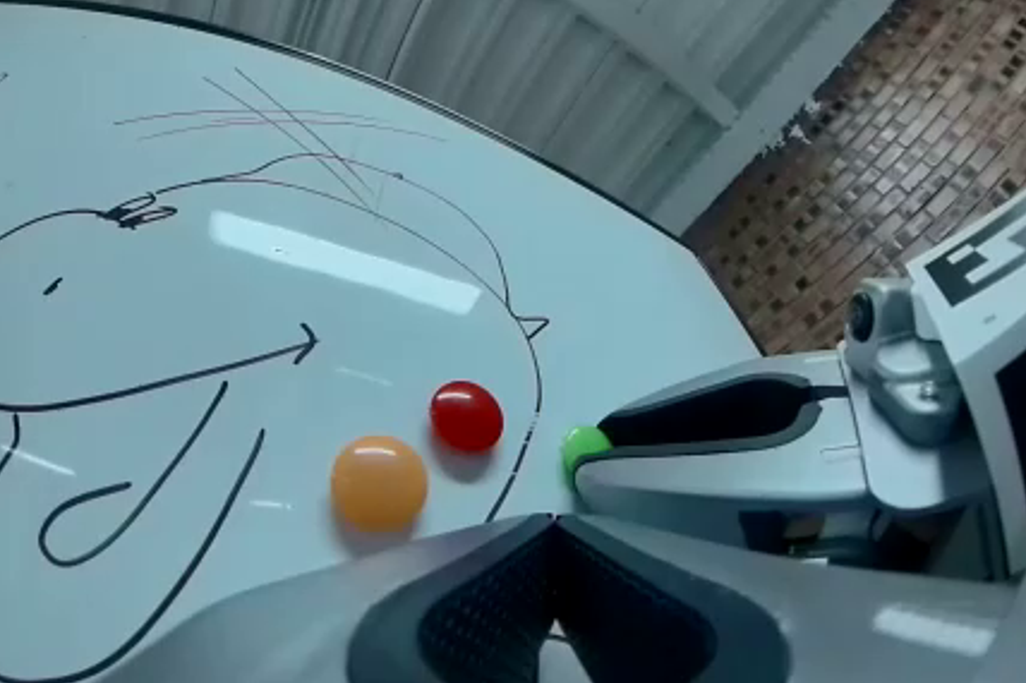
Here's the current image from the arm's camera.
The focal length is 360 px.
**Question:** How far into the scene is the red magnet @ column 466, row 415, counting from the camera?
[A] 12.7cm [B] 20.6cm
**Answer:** A

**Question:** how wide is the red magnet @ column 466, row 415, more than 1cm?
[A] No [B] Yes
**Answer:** B

